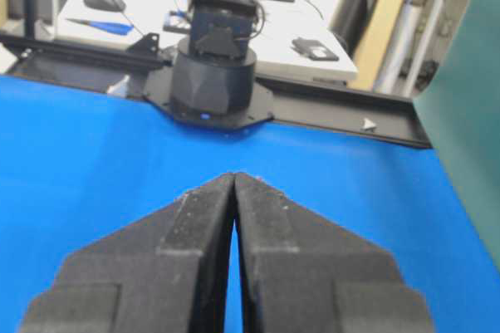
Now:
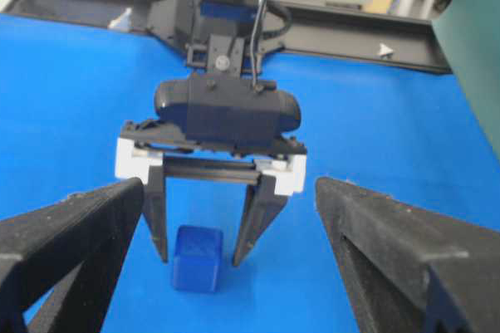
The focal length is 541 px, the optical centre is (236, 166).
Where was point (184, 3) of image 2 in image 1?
[180, 73]
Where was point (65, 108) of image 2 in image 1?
[60, 167]
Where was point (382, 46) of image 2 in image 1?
[366, 120]
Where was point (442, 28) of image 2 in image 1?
[422, 106]
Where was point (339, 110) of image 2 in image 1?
[324, 179]
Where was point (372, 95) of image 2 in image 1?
[356, 166]
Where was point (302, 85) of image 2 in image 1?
[289, 153]
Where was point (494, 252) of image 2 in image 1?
on the gripper
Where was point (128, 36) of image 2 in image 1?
[125, 102]
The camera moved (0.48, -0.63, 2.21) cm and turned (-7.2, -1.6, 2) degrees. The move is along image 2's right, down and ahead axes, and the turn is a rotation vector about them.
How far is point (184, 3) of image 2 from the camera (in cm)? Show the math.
In image 1: (180, 73)
Lens distortion: small
Corrected for the turn = (180, 73) rotated by (7.2, 1.6, -2) degrees = (189, 3)
Parallax in x = 189 − 184 = 5 px, too small to triangulate
Depth by eye ≈ 74.6 cm
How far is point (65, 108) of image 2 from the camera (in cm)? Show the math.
In image 1: (60, 167)
Lens distortion: small
Corrected for the turn = (60, 167) rotated by (7.2, 1.6, -2) degrees = (74, 105)
Parallax in x = 74 − 65 = 9 px, too small to triangulate
Depth by eye ≈ 61.8 cm
